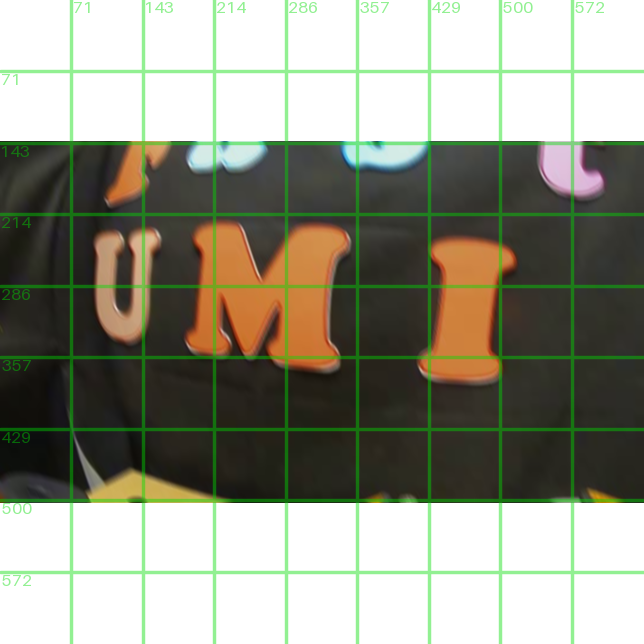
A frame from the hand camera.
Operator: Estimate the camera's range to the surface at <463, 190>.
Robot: 0.731 meters from the camera.
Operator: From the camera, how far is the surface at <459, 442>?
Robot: Roughly 0.715 meters.
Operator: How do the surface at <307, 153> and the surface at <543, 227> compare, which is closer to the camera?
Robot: It's the surface at <543, 227>.
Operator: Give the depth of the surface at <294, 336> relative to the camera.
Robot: 0.796 meters, roughly.
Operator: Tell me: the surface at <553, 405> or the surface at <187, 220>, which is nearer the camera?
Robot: I'd say the surface at <553, 405>.
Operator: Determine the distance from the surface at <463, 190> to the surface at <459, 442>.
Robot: Somewhere around 0.612 meters.
